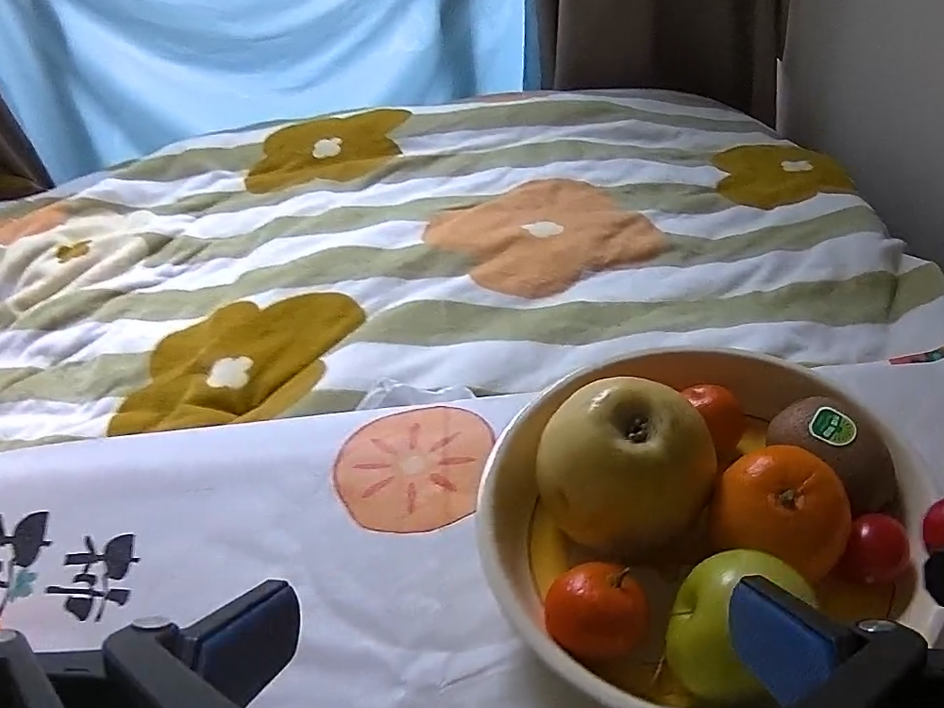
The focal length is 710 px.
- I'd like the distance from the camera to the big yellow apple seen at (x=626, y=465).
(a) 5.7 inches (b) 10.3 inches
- b
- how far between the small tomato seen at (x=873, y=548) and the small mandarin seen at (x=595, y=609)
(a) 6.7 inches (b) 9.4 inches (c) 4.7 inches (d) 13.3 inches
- c
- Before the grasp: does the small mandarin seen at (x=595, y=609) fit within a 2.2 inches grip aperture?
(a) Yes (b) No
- a
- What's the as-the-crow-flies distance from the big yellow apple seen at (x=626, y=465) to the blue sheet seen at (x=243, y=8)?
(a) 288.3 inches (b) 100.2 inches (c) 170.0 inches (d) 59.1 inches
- d
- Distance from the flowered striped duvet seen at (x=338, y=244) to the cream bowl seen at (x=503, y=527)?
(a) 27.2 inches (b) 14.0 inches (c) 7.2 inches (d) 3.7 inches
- a
